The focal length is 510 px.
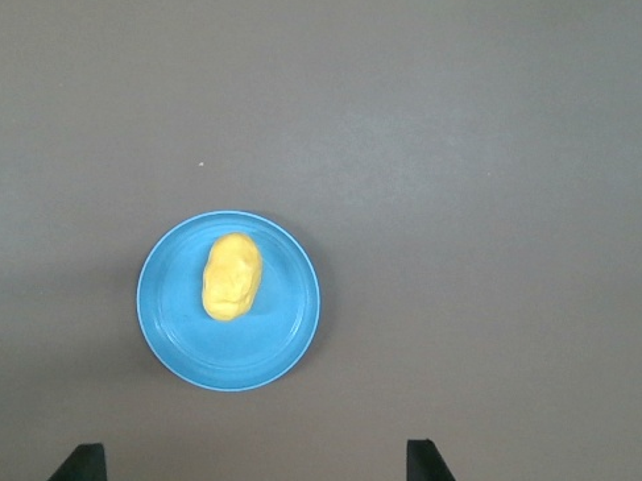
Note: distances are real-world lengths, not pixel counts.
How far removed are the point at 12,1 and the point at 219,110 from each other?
24.9cm

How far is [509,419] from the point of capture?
592 millimetres

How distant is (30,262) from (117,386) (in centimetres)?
17.1

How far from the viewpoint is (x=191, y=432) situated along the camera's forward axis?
0.57 metres

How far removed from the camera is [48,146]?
545mm

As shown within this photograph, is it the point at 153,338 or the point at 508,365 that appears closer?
the point at 153,338

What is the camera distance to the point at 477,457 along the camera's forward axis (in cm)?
59.2

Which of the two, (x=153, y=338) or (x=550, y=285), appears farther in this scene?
(x=550, y=285)

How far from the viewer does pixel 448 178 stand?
57.2cm

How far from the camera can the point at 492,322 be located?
584 millimetres

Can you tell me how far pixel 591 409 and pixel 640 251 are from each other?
0.19 meters

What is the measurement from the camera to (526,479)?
0.60 m

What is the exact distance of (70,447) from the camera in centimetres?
56.4

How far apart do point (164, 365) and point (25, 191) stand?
0.811 ft

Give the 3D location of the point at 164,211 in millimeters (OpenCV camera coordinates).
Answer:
(-173, -32, 556)

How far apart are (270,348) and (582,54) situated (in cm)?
46.5

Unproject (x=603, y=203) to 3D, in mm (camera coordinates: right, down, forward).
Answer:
(312, -40, 583)

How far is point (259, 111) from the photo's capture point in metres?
0.56

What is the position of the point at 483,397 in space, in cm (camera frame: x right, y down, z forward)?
(18.6, 18.1, 58.8)

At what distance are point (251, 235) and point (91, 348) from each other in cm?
22.5
